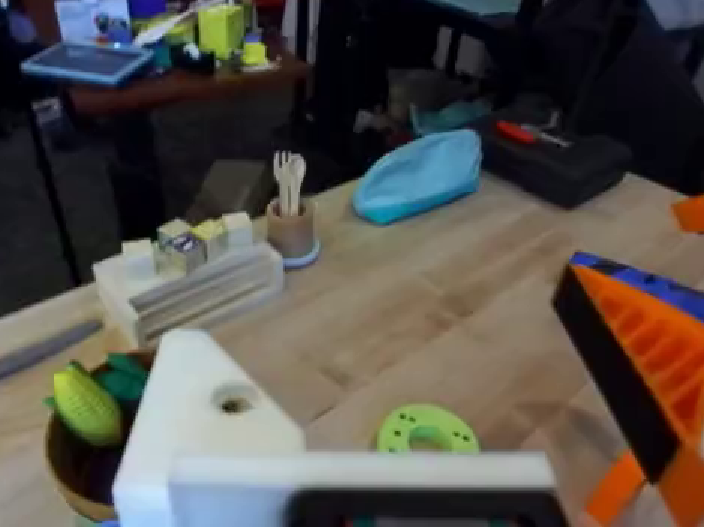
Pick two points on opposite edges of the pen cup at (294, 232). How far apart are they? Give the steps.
Real span ≈ 5.8 cm
Opposite edges: (267, 236), (313, 230)
Span in pixels = sqrt((313 - 267)^2 + (236 - 230)^2) = 46 px
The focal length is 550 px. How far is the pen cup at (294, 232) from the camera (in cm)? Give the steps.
Distance = focal length * real span / span in pixels = 550 * 5.8 / 46 = 69.3 cm
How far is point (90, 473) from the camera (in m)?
0.42
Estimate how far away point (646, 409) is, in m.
0.12
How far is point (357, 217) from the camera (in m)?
0.79
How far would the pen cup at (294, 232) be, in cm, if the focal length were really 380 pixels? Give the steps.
Distance = focal length * real span / span in pixels = 380 * 5.8 / 46 = 47.9 cm
